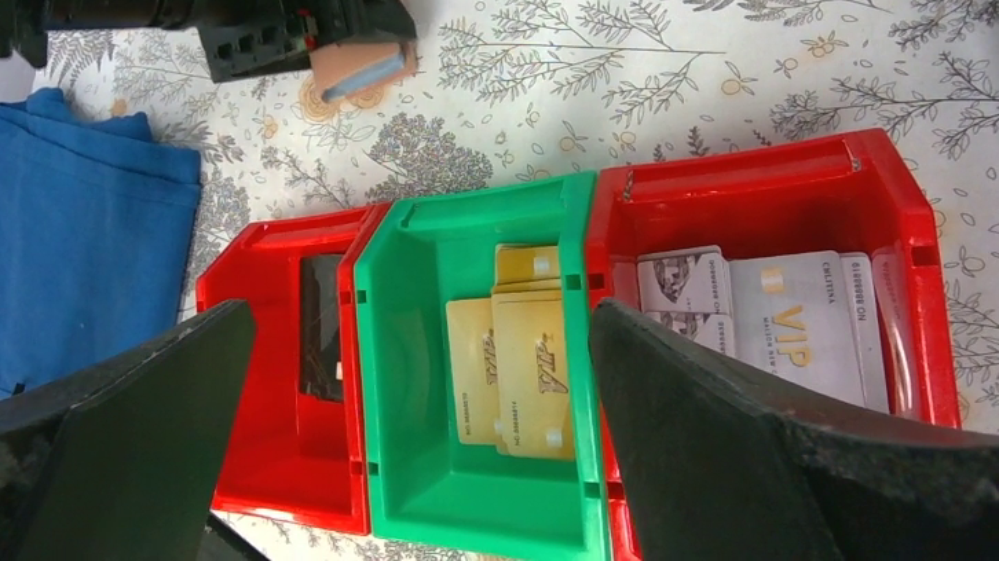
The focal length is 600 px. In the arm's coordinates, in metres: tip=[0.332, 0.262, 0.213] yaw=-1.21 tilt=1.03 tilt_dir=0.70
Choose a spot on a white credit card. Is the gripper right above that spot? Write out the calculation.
White credit card: at (794, 326)
Spot straight below the gripper: (563, 297)
Error right in the picture ≈ 0.089 m
Error up in the picture ≈ -0.013 m
Picture right, in the arm's axes = (cos(yaw), sin(yaw)) = (cos(-1.21), sin(-1.21)) = (0.353, -0.936)
Picture up, in the arm's axes = (-sin(yaw), cos(yaw)) = (0.936, 0.353)
Move = error right × picture right + error up × picture up = 0.089 × (0.353, -0.936) + (-0.013) × (0.936, 0.353) = (0.019, -0.088) m
New position = tip + move = (0.332, 0.262) + (0.019, -0.088) = (0.351, 0.174) m
Length of the move = √(0.019² + (-0.088)²) = 0.090 m
Lined up (within 0.02 m)? 0.090 ≥ 0.02, so no
